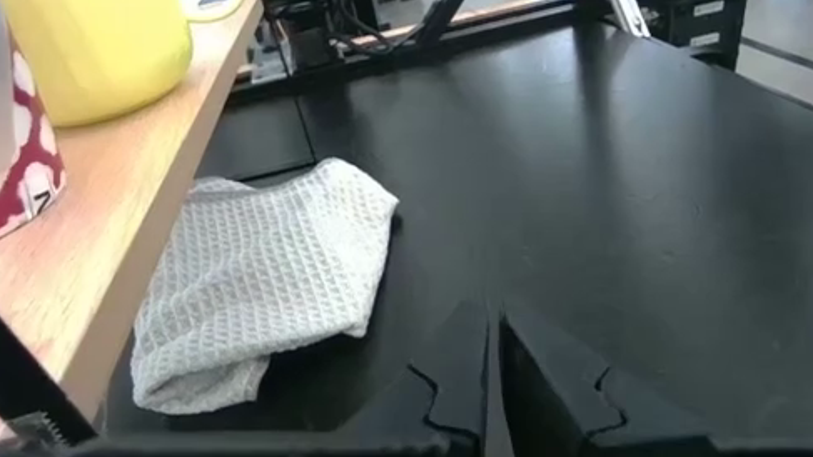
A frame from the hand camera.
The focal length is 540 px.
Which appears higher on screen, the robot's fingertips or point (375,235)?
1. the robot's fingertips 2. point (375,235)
2.
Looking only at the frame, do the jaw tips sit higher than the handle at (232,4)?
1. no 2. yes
1.
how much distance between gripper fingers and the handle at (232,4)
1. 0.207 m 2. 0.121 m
1.
